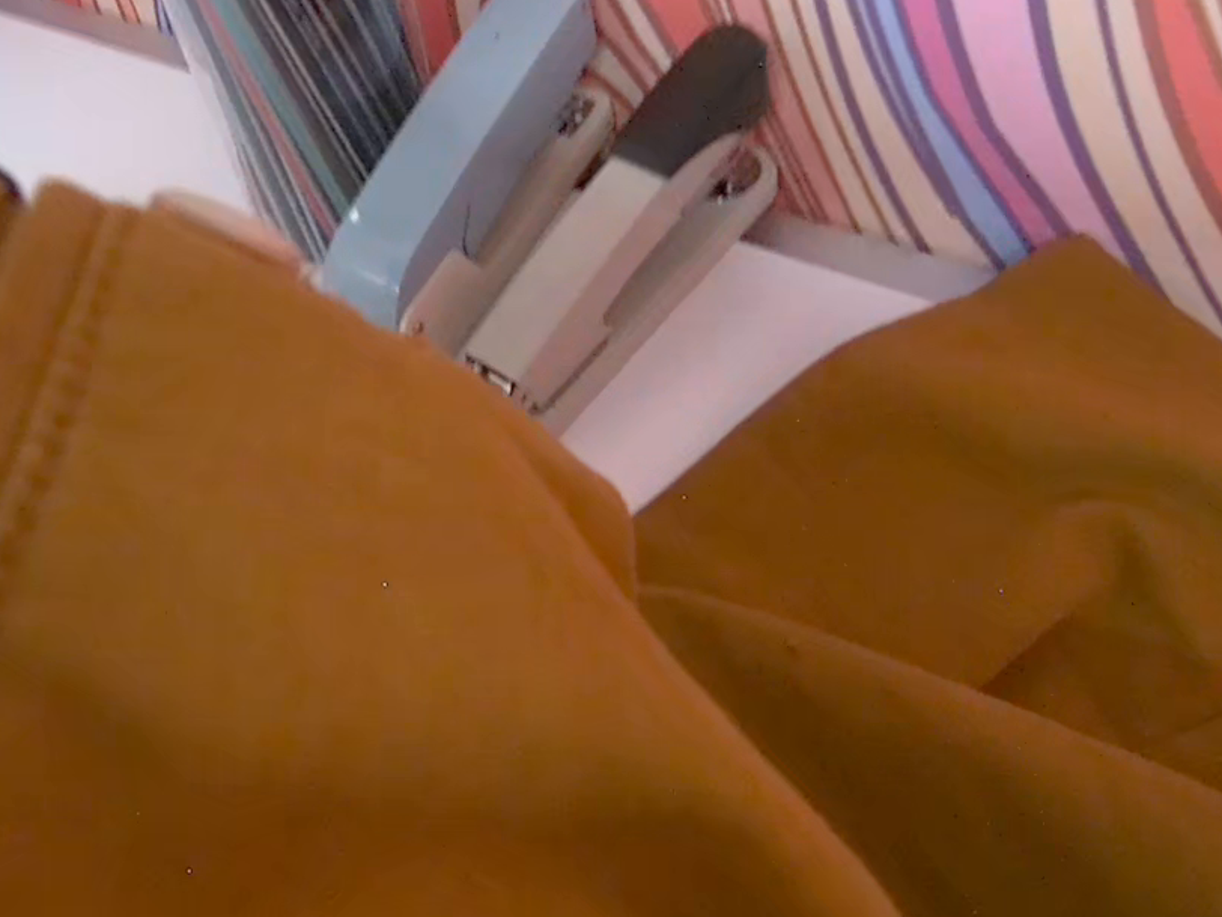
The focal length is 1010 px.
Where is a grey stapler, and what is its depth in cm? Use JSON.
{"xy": [680, 188], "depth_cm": 34.1}
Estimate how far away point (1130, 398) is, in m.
0.308
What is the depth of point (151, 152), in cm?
47.8
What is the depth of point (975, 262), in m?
0.378
